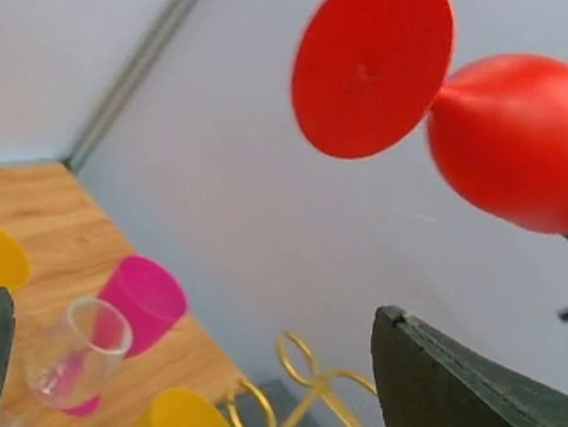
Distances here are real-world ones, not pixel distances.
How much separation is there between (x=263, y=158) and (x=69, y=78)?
0.299 metres

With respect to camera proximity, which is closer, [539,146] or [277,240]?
[539,146]

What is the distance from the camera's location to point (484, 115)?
0.293 m

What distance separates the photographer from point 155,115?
3.353 feet

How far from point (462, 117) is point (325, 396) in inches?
6.74

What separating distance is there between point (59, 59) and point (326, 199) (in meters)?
0.409

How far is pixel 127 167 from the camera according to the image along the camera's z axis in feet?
3.454

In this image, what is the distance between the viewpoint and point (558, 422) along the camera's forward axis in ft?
0.280

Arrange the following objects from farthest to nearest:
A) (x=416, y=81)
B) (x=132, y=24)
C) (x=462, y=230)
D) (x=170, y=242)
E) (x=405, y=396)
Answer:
(x=170, y=242) > (x=132, y=24) > (x=462, y=230) > (x=416, y=81) > (x=405, y=396)

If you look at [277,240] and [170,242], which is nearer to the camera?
[277,240]

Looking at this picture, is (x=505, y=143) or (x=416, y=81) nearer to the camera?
(x=416, y=81)

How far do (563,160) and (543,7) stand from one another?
1.838 ft

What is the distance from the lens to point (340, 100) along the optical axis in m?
0.267

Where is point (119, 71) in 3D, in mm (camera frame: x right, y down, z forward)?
(-253, -219, 1008)

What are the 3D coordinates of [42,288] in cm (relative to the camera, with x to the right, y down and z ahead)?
(-29.3, 9.2, 78.2)

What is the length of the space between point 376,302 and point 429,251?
9.9cm

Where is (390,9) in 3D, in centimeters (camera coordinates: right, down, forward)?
(3.8, -7.5, 25.4)

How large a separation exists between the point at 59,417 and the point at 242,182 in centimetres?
43.9

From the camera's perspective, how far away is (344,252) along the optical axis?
0.924 metres

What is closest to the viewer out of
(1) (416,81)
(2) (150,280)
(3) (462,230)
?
(1) (416,81)

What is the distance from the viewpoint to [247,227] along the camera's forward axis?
97.7cm

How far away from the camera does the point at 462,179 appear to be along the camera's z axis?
0.314 metres

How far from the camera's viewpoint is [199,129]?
3.260 ft
